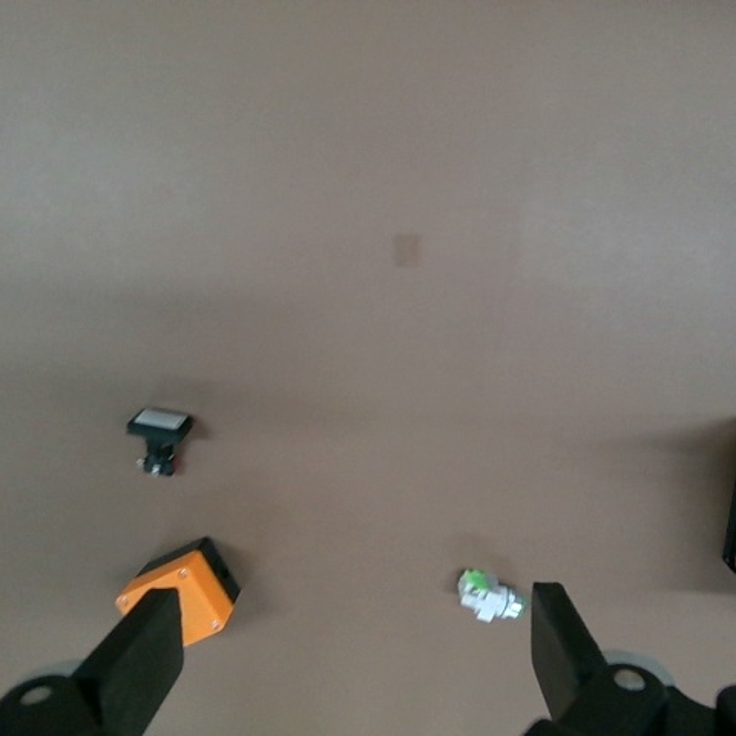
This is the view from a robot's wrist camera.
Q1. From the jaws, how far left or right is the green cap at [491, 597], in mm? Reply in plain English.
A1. Best guess: 99 mm right.

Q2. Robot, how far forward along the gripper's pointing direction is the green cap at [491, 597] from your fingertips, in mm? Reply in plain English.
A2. That'd be 386 mm.

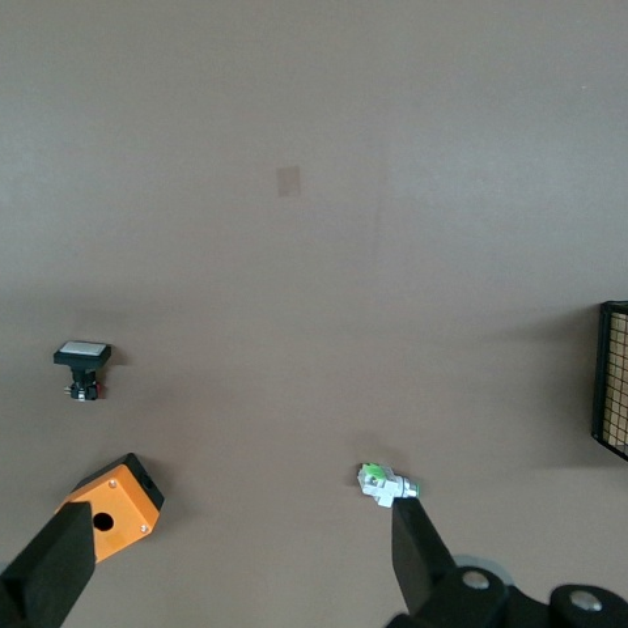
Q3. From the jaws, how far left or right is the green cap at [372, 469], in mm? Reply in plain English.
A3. Best guess: 114 mm right.

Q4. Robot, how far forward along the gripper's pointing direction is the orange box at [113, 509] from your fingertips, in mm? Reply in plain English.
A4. That'd be 338 mm.

